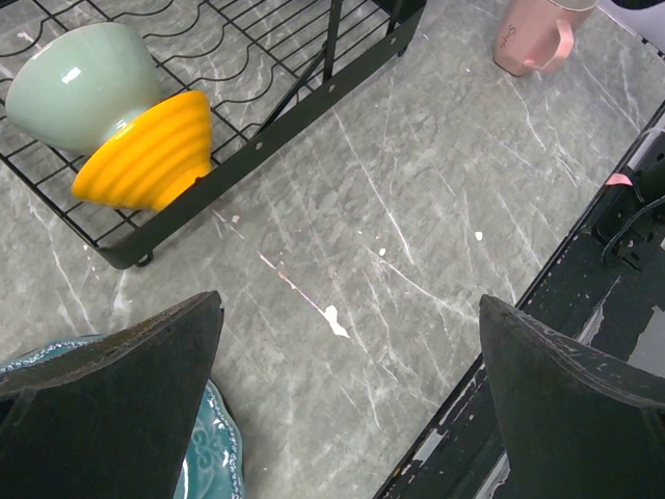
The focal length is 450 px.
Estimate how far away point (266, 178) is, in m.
0.441
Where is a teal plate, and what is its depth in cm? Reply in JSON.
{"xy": [210, 478], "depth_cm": 31.1}
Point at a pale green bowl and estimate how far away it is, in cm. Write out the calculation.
Location: (84, 85)
Edge pixels: (25, 131), (143, 42)
Size in pixels = sqrt((143 - 25)^2 + (131 - 42)^2) = 148 px
Actual size ≈ 11.0 cm
Distance from the camera = focal length * actual size / size in pixels = 450 * 11.0 / 148 = 33.4 cm
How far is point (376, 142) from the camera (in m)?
0.481
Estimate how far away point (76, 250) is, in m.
0.382
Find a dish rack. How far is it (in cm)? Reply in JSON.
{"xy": [277, 56], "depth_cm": 48.9}
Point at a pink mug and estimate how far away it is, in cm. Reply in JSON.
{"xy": [540, 23], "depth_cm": 47.0}
